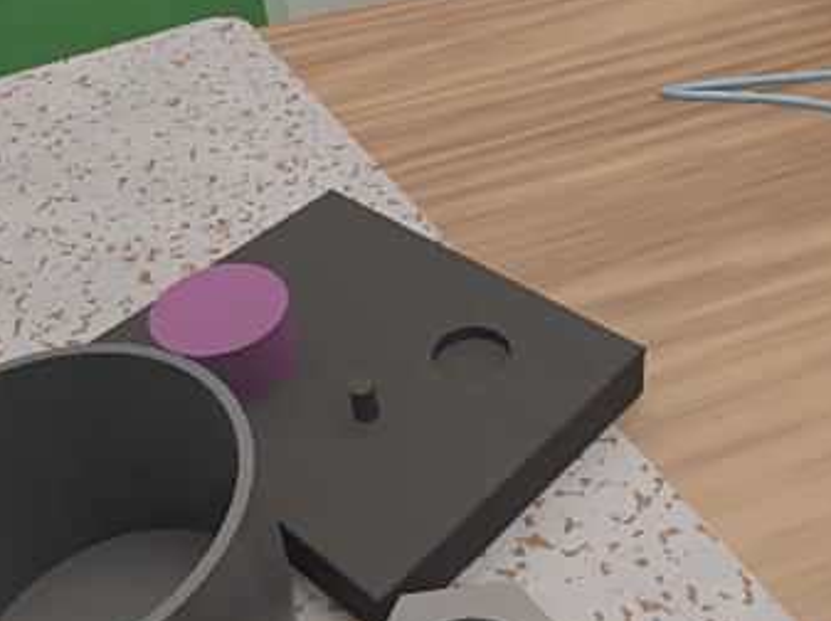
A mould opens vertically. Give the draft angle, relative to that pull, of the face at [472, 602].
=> 90°
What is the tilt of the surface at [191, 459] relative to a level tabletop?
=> 88°
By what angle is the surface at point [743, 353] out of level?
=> 0°
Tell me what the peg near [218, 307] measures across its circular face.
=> 3.4 centimeters
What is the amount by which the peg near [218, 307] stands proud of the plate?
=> 1.7 centimeters
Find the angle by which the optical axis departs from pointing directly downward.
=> 49°
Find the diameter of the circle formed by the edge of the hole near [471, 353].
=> 2.0 centimeters
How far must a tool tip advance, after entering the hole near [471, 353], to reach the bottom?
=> 0.4 centimeters
